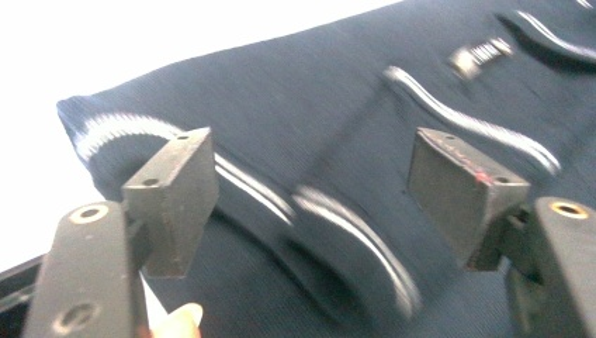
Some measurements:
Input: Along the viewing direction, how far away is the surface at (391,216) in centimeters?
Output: 18.7 cm
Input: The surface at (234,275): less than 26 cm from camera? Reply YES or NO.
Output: YES
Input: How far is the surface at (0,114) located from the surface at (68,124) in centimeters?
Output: 3.4 cm
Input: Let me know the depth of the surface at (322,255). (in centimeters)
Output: 16.8 cm
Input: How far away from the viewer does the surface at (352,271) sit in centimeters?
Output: 16.7 cm
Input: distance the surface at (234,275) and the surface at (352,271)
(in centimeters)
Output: 6.3 cm
